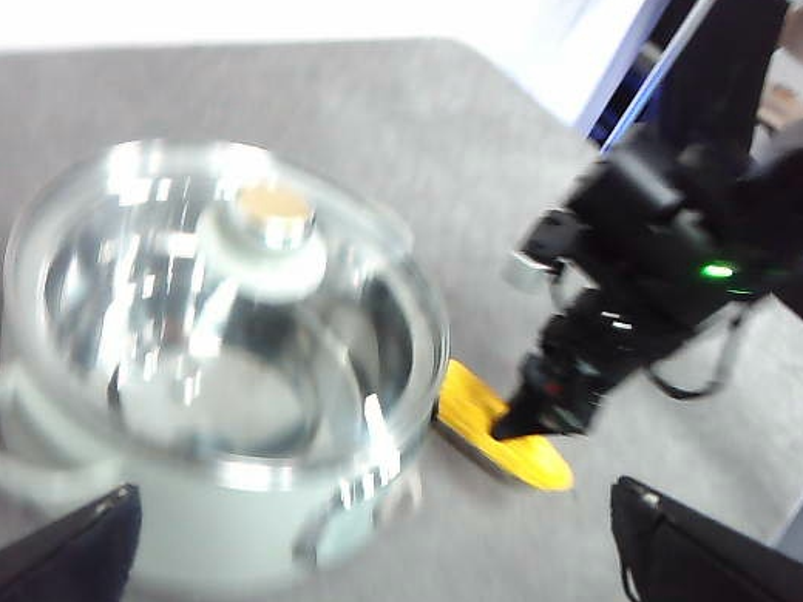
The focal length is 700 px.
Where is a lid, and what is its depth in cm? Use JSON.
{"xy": [161, 344], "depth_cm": 48.8}
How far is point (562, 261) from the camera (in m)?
0.415
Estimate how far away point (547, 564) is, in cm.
50.6
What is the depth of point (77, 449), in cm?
31.4
